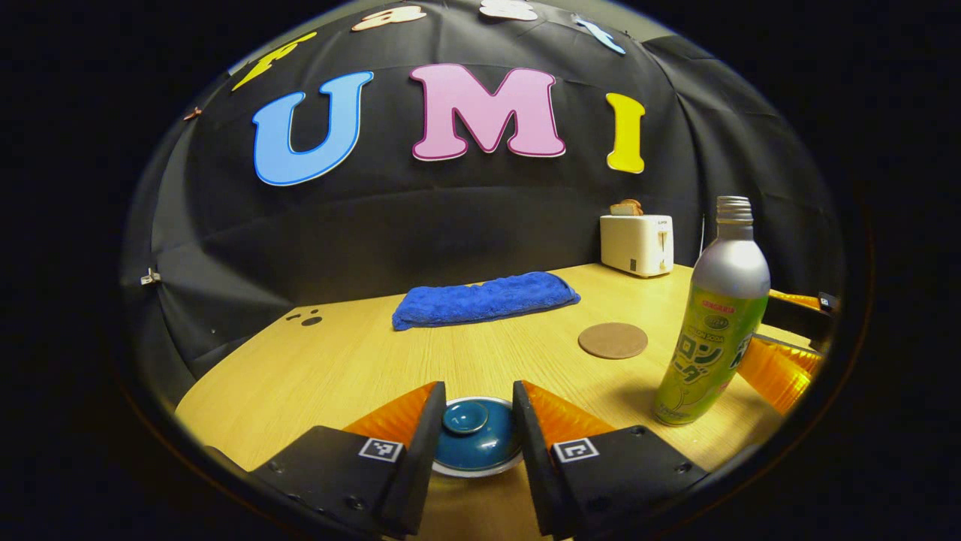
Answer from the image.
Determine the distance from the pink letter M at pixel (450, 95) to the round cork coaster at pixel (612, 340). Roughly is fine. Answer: 0.63m.
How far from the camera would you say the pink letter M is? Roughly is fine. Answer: 0.41m.
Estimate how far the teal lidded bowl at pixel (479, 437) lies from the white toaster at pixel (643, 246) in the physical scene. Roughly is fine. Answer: 0.57m.
